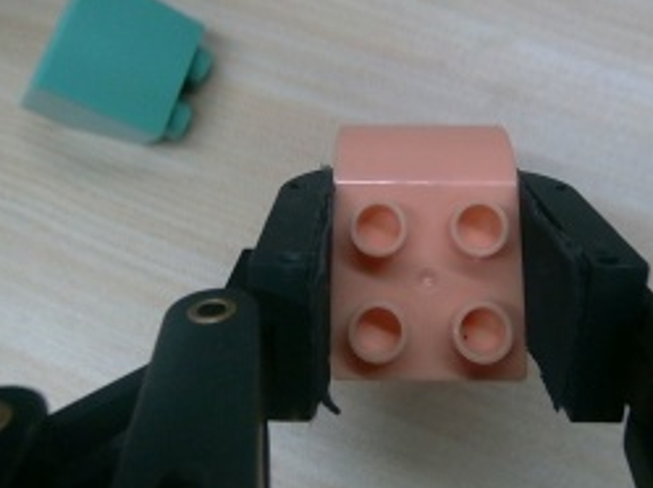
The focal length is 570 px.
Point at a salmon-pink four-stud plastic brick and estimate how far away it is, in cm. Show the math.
Pixel: (426, 240)
Opposite edges: (428, 127), (428, 379)
Span in pixels = 379 - 127 = 252 px
Real span ≈ 4.5 cm
Distance = focal length × real span / span in pixels = 570 × 4.5 / 252 = 10.2 cm
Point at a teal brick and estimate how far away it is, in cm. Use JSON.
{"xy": [127, 59], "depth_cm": 13.1}
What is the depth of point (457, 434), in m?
0.124
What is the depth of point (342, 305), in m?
0.093
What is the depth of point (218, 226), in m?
0.142
